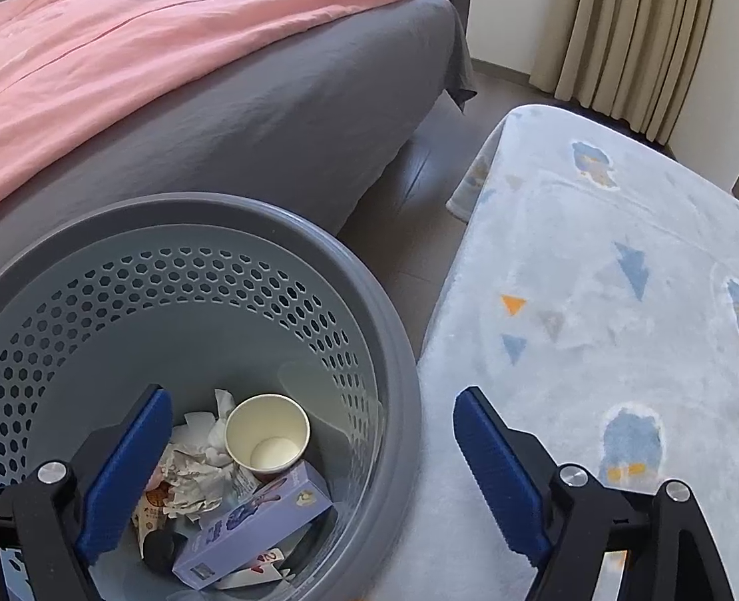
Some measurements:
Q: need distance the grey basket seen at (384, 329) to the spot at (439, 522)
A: 87 millimetres
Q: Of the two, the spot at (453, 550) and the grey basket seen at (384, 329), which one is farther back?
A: the grey basket seen at (384, 329)
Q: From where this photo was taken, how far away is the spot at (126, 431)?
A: 79 millimetres
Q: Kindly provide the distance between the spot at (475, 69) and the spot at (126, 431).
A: 2060 millimetres
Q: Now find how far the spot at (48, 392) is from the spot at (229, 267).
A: 167 millimetres
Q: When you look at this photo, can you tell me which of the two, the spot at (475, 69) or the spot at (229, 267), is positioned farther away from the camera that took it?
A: the spot at (475, 69)
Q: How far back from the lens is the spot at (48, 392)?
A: 223 millimetres
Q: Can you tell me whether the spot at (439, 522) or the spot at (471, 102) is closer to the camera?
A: the spot at (439, 522)
